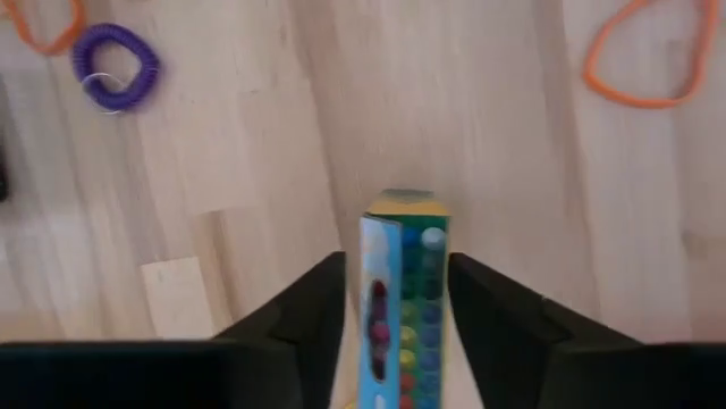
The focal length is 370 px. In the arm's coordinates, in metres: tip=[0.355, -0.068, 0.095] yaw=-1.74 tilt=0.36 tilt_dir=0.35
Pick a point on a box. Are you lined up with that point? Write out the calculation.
Box: at (404, 220)
Going straight down, the gripper lands at: (400, 269)
Gap right in the picture ≈ 0.000 m
Gap up in the picture ≈ 0.015 m
Picture right, in the arm's axes = (cos(yaw), sin(yaw)) = (cos(-1.74), sin(-1.74)) = (-0.168, -0.986)
Picture up, in the arm's axes = (-sin(yaw), cos(yaw)) = (0.986, -0.168)
Move = gap right × picture right + gap up × picture up = 0.000 × (-0.168, -0.986) + 0.015 × (0.986, -0.168) = (0.015, -0.003) m
Goal = tip + move = (0.355, -0.068) + (0.015, -0.003) = (0.370, -0.071) m
Distance to move = √(0.015² + (-0.003)²) = 0.015 m
Lined up (within 0.02 m)? 0.015 < 0.02, so yes
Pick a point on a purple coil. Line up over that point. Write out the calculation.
Purple coil: at (104, 33)
Going straight down, the gripper lands at: (400, 269)
Gap right in the picture ≈ -0.184 m
Gap up in the picture ≈ 0.119 m
Picture right, in the arm's axes = (cos(yaw), sin(yaw)) = (cos(-1.74), sin(-1.74)) = (-0.168, -0.986)
Picture up, in the arm's axes = (-sin(yaw), cos(yaw)) = (0.986, -0.168)
Move = gap right × picture right + gap up × picture up = -0.184 × (-0.168, -0.986) + 0.119 × (0.986, -0.168) = (0.148, 0.161) m
Goal = tip + move = (0.355, -0.068) + (0.148, 0.161) = (0.503, 0.093) m
Distance to move = √(0.148² + 0.161²) = 0.219 m
Lined up before moving (within 0.02 m)? 0.219 ≥ 0.02, so no
